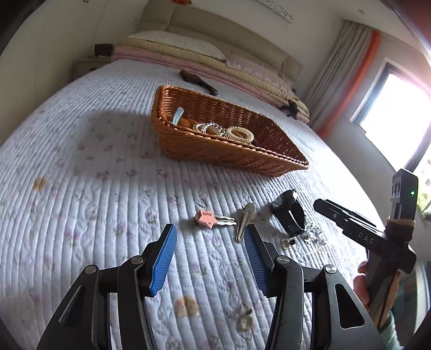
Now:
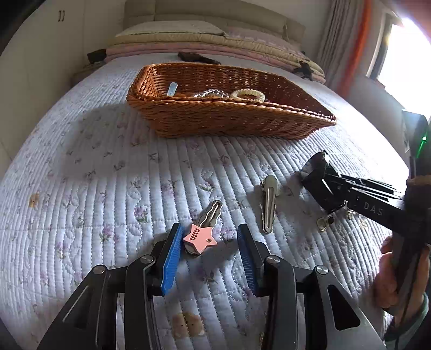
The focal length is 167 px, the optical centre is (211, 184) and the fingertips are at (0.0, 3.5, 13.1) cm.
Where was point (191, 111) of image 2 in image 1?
[201, 144]
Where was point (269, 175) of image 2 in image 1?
[249, 203]
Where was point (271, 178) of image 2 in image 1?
[251, 205]
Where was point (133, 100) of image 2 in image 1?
[158, 123]
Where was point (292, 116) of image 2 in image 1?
[273, 159]
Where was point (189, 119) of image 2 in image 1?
[195, 148]
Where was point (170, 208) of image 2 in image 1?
[174, 216]
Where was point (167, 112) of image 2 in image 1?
[183, 140]
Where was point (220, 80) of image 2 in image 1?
[219, 113]
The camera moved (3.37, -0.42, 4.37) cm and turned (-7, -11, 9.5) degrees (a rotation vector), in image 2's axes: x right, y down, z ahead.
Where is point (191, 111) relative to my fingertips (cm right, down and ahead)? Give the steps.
In image 1: (201, 144)
Lens distortion: small
Corrected for the turn = (201, 144) rotated by (7, 11, -9.5) degrees = (225, 121)
Parallax in x = 225 - 191 = 34 px
Pixels from centre = 225 - 211 = 14 px
Depth = (focal length * move right - pixels from centre * move ahead) / parallax = (167 * 3.37 - 14 * 4.37) / 34 = (562.79 - 61.18) / 34 = 501.61 / 34 = 14.8 cm
Right of the camera ~ -2.0 cm
Down from the camera ~ -6.9 cm
Offset = (right, down, depth) - fingertips = (-2.0, -6.9, 14.8) - (0.0, 3.5, 13.1) = (-2.0, -10.4, 1.7) cm
Between the fingers? no
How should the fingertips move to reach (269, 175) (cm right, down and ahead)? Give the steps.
In image 1: (249, 203)
Lens distortion: small
Corrected for the turn = (249, 203) rotated by (7, 11, -9.5) degrees = (285, 173)
Parallax in x = 285 - 269 = 16 px
Pixels from centre = 285 - 211 = 74 px
Depth = (focal length * move right - pixels from centre * move ahead) / parallax = (167 * 3.37 - 74 * 4.37) / 16 = (562.79 - 323.38) / 16 = 239.41 / 16 = 15.0 cm
Right of the camera ~ 5.4 cm
Down from the camera ~ -0.8 cm
Offset = (right, down, depth) - fingertips = (5.4, -0.8, 15.0) - (0.0, 3.5, 13.1) = (5.4, -4.3, 1.9) cm
Between the fingers? no
